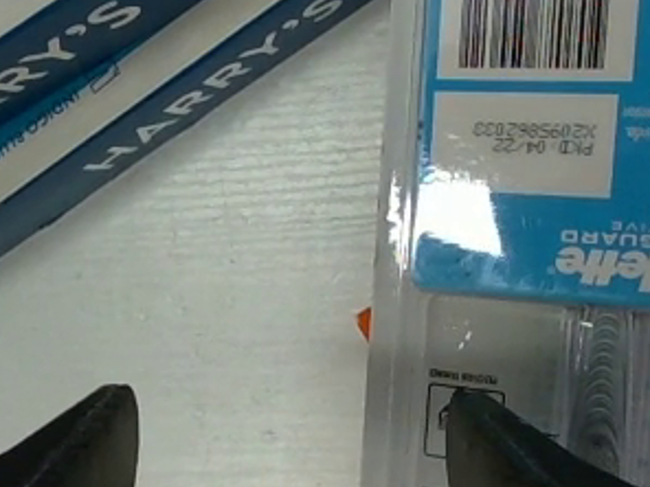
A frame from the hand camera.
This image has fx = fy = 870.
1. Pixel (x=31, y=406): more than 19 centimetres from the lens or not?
yes
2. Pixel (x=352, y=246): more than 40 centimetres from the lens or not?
no
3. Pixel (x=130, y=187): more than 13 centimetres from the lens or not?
yes
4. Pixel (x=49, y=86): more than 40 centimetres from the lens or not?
no
